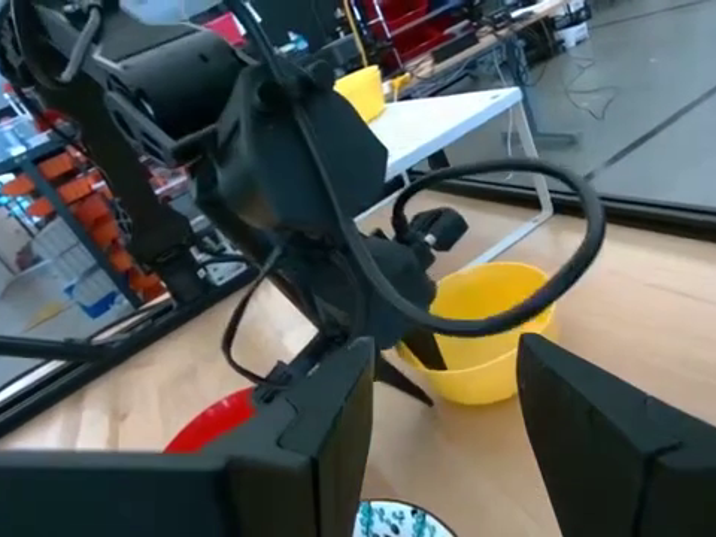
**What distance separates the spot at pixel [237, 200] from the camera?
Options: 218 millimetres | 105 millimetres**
218 millimetres

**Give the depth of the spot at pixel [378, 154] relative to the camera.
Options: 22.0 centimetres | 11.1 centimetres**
22.0 centimetres

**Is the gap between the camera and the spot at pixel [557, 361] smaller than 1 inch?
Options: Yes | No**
No

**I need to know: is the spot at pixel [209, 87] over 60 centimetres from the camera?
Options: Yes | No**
No

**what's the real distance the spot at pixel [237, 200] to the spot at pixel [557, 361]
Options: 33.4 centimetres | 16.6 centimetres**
16.6 centimetres

